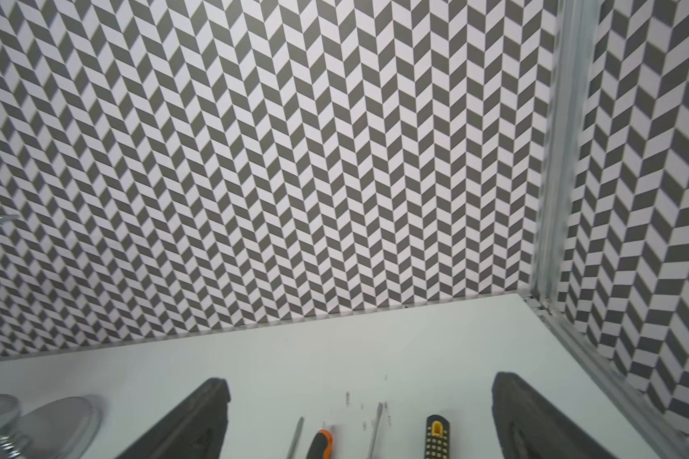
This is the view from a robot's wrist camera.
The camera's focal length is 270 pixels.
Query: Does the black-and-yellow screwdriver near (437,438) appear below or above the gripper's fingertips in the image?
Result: Below.
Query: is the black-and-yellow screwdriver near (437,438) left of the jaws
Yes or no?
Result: No.
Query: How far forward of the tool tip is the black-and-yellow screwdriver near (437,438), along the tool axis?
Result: 9.6 centimeters.
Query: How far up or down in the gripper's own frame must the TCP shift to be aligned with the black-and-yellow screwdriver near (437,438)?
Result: 21.2 centimeters down.
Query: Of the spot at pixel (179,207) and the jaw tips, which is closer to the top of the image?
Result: The spot at pixel (179,207).
